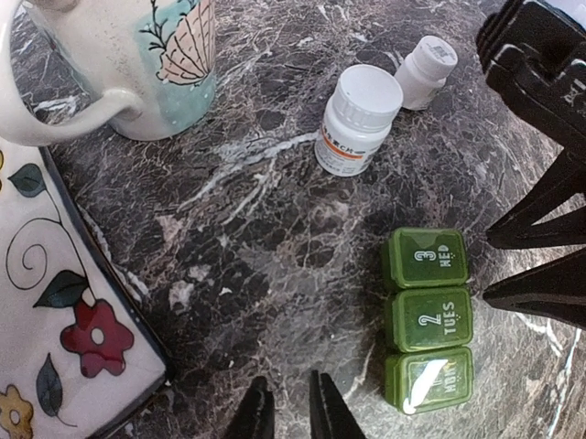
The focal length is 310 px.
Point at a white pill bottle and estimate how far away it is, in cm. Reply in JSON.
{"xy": [364, 102], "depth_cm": 11.9}
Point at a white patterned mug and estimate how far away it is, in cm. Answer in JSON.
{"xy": [141, 55], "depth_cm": 10.5}
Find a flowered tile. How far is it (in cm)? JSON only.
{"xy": [82, 360], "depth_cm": 11.9}
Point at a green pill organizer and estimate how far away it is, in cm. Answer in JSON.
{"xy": [426, 381], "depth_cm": 11.8}
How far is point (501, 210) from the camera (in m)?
0.177
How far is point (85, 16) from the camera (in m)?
0.077
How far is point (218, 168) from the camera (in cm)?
16.8
